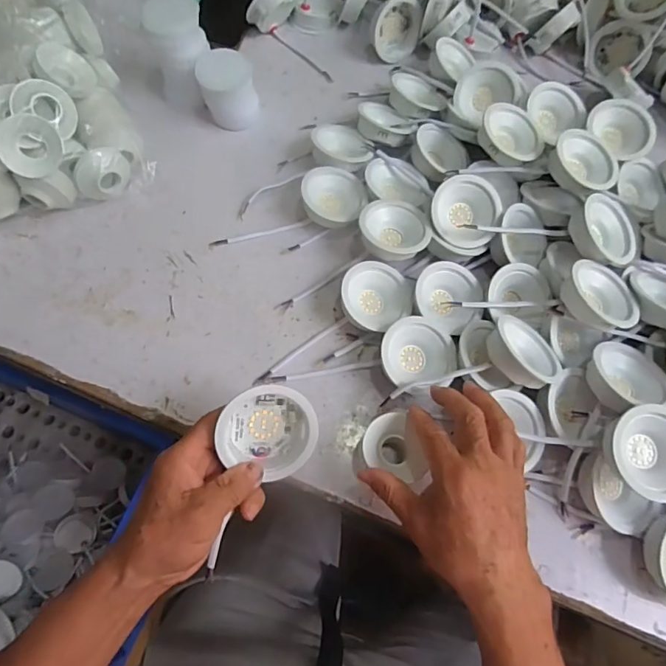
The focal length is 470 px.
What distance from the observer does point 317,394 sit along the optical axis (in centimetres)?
44.2

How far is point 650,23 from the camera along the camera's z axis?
0.57 m

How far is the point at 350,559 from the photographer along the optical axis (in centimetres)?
88.5

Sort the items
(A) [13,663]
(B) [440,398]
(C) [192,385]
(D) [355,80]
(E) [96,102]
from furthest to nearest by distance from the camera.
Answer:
(D) [355,80] → (E) [96,102] → (C) [192,385] → (B) [440,398] → (A) [13,663]

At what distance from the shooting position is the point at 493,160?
0.50 m

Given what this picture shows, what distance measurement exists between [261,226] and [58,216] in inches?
8.73

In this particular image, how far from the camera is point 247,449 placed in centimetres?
35.0

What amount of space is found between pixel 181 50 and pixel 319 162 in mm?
200

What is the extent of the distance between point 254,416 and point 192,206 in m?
0.28

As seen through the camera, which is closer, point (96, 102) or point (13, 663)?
point (13, 663)

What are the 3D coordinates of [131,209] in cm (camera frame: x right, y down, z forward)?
(-22.3, -13.6, 50.6)

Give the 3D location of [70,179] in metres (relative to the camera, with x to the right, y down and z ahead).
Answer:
(-0.274, -0.160, 0.474)

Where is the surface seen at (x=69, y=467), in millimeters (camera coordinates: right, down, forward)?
(-600, 306, 1045)

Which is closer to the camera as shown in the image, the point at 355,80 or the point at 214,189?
the point at 214,189

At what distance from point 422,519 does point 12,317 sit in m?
0.42

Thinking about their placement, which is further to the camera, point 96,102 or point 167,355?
point 96,102

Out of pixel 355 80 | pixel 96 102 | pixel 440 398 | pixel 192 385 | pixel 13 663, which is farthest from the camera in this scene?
pixel 355 80

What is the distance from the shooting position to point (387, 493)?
0.35 metres

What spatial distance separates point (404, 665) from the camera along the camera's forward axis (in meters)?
0.51

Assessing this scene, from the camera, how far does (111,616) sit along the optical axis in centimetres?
28.8

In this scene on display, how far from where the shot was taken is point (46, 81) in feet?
1.47

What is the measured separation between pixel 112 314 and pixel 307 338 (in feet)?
0.65

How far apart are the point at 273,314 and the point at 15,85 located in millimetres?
331
